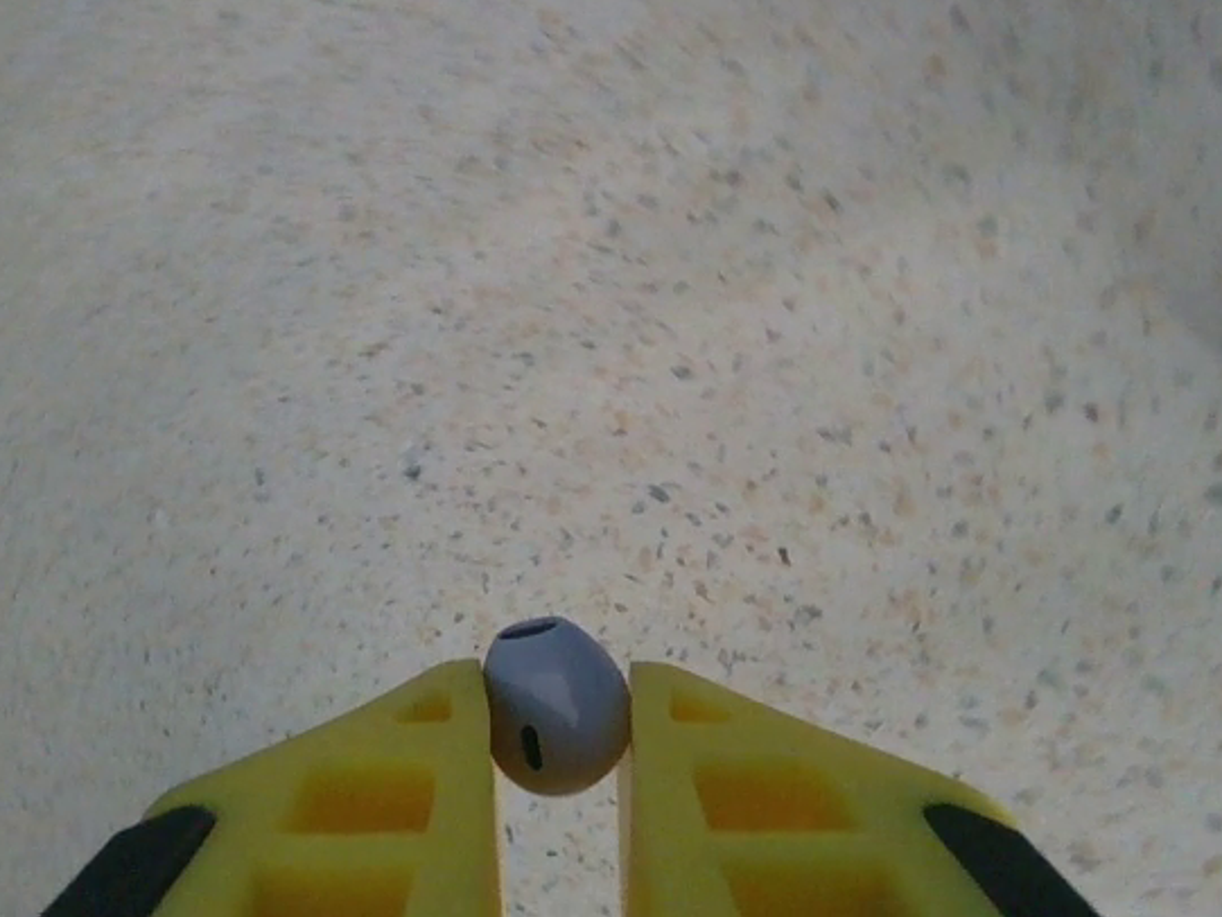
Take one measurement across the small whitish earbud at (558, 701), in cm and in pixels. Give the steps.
Real size ≈ 1.6 cm
Edges: (550, 617), (567, 794)
Size in pixels = √((567 - 550)² + (794 - 617)²) = 178 px
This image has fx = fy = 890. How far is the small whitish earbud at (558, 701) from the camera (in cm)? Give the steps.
Distance = focal length · real size / size in pixels = 890 · 1.6 / 178 = 8.0 cm
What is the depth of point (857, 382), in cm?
16.5
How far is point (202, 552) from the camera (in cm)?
28.8
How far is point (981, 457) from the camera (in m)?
0.153
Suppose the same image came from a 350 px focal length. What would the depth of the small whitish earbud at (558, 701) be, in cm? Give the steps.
Distance = focal length · real size / size in pixels = 350 · 1.6 / 178 = 3.1 cm
